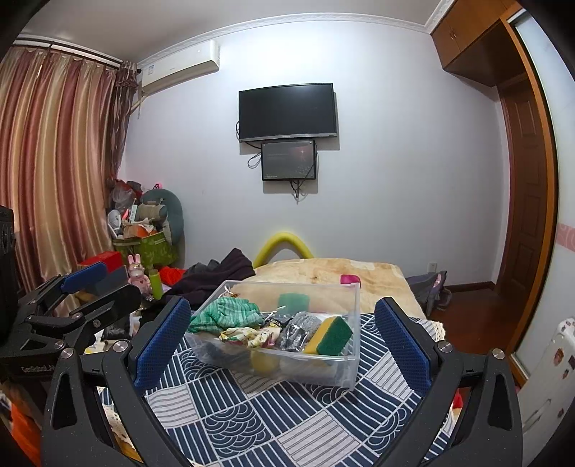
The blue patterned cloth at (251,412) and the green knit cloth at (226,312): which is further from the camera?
green knit cloth
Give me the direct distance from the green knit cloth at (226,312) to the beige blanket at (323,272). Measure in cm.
65.9
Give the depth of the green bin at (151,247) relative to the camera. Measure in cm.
151.6
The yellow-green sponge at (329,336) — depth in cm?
25.2
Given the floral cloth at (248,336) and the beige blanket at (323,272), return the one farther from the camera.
beige blanket
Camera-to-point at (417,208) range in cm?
149.5
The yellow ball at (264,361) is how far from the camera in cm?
25.5
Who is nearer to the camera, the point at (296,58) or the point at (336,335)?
point at (336,335)
